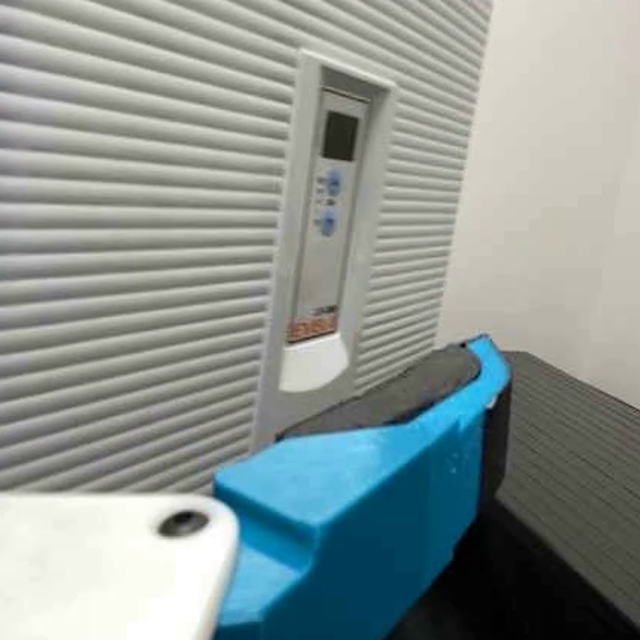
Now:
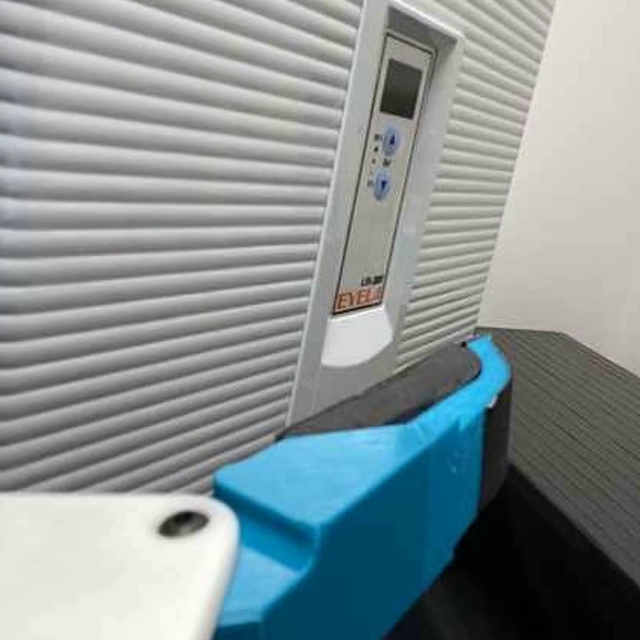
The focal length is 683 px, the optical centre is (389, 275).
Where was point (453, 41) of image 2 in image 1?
[386, 91]
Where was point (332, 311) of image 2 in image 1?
[288, 340]
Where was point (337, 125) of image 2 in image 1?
[281, 172]
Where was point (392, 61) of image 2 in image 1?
[330, 112]
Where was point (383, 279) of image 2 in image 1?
[335, 309]
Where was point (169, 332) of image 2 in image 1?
[134, 364]
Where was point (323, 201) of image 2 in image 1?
[273, 240]
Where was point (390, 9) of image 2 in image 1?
[324, 68]
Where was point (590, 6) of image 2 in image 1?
[533, 47]
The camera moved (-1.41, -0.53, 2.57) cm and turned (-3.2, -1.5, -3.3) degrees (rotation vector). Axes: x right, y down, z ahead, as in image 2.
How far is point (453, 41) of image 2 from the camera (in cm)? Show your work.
Match in image 1: (386, 91)
Lens distortion: small
Corrected for the turn = (386, 91) rotated by (3.2, 1.5, 3.3) degrees = (416, 50)
Parallax in x = 416 - 453 = -37 px
Pixels from centre = 416 - 389 = 27 px
Depth = (focal length * move right - pixels from centre * move ahead) / parallax = (683 * (-1.41) - 27 * 2.57) / (-37) = (-963.03 - 69.39) / (-37) = -1032.42 / (-37) = 27.9 cm
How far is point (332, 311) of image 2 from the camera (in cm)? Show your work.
Match in image 1: (288, 340)
Lens distortion: small
Corrected for the turn = (288, 340) rotated by (3.2, 1.5, 3.3) degrees = (304, 296)
Parallax in x = 304 - 332 = -28 px
Pixels from centre = 304 - 389 = -85 px
Depth = (focal length * move right - pixels from centre * move ahead) / parallax = (683 * (-1.41) - (-85) * 2.57) / (-28) = (-963.03 - (-218.45)) / (-28) = -744.58 / (-28) = 26.6 cm
